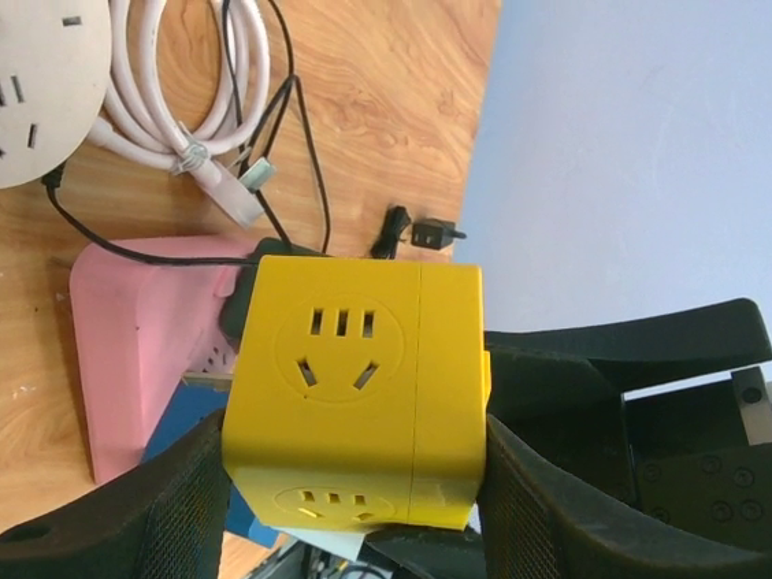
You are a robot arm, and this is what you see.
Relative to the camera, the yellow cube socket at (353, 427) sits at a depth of 12.7cm.
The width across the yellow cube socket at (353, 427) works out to 5.6cm.
